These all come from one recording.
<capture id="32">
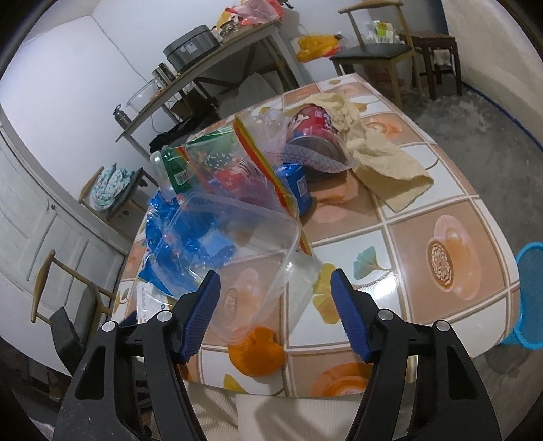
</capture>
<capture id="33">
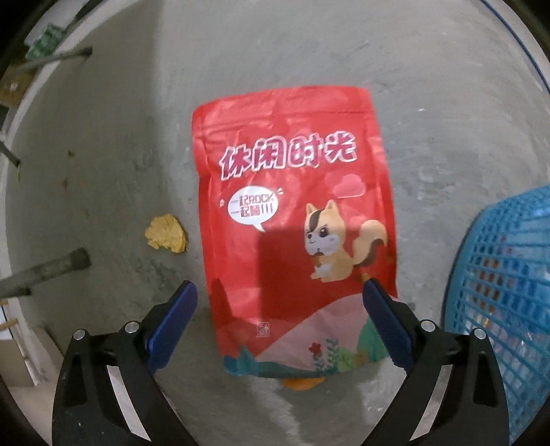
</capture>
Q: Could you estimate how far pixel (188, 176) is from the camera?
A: roughly 15.9cm
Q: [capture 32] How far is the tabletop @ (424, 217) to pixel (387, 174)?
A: roughly 5.3cm
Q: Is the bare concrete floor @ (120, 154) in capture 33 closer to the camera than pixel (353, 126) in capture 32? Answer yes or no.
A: yes
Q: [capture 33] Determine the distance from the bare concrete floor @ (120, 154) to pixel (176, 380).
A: roughly 24.2cm
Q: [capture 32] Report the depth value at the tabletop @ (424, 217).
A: roughly 15.5cm
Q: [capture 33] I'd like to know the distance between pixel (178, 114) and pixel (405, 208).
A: roughly 21.1cm
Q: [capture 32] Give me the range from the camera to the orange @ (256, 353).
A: roughly 13.5cm
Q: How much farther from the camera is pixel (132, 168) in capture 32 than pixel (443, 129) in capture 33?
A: 135.4cm
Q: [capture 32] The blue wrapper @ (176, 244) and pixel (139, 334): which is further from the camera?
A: the blue wrapper @ (176, 244)
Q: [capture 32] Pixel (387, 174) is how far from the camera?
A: roughly 17.0cm
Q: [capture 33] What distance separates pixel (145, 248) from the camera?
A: roughly 16.3cm
